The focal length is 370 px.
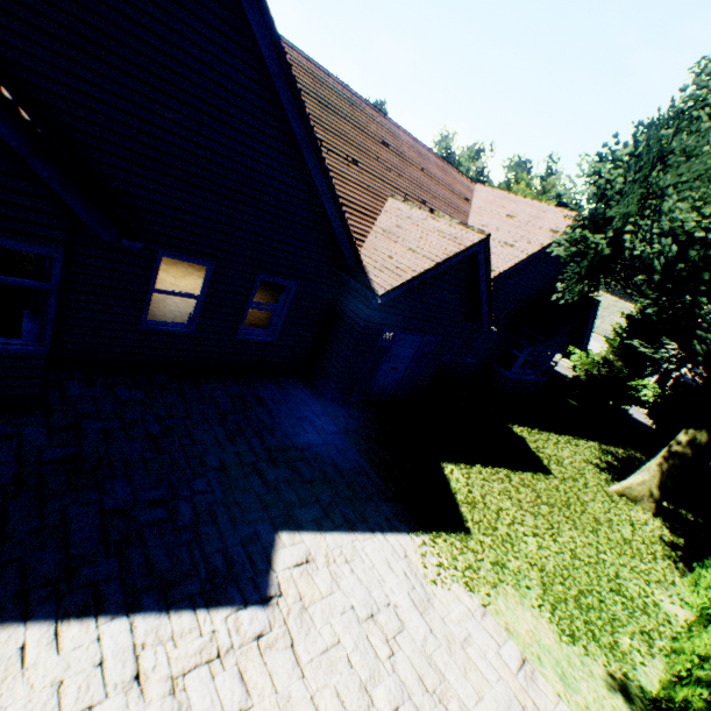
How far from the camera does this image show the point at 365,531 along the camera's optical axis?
640 centimetres

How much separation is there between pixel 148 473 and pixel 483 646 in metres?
5.50

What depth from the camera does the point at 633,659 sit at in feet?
21.2

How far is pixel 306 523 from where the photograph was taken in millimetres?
6009

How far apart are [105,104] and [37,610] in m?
6.31

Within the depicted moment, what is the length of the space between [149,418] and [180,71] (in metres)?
5.57

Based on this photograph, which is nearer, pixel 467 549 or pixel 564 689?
pixel 564 689

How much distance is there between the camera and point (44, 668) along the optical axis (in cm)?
333

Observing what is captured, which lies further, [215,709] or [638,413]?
[638,413]

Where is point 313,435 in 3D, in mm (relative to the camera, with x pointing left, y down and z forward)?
(924, 1749, 8169)

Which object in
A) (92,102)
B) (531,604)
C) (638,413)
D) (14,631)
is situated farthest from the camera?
(638,413)

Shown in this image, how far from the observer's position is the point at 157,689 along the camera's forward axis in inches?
139

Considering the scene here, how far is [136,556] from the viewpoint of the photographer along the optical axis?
14.7ft

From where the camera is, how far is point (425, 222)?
9.94 m

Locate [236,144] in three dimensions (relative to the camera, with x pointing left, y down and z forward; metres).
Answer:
(2.09, -3.71, 6.45)

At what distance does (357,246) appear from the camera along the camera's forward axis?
9.38 m

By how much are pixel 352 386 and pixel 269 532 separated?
509 cm

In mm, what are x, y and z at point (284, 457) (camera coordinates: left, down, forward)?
(1365, 1953, 7140)

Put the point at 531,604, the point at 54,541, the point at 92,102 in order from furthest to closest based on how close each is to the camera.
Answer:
the point at 531,604 → the point at 92,102 → the point at 54,541

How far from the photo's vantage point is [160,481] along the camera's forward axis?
18.1ft

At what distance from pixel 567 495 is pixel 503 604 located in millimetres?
5736

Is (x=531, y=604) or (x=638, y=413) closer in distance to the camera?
(x=531, y=604)

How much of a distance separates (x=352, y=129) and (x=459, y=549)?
1146cm
